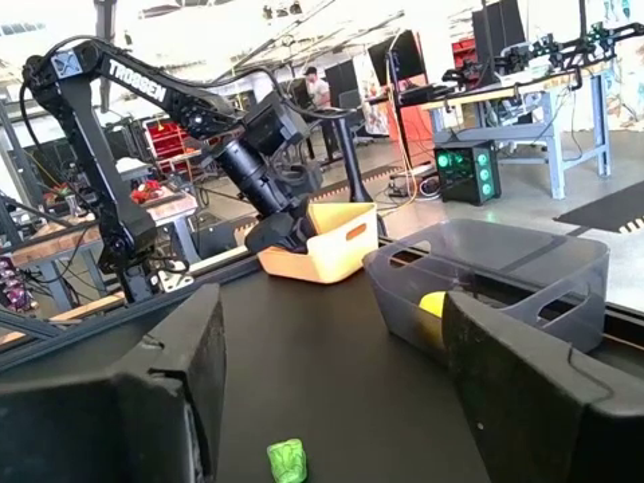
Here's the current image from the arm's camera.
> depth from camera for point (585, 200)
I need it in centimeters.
305.6 centimeters.
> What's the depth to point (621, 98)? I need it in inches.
Maybe 161.0 inches.
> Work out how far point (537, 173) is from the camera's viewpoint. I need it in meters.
3.914 meters.
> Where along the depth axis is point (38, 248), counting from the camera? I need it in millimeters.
About 2062 millimeters.
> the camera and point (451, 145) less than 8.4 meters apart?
yes
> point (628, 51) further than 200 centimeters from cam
yes
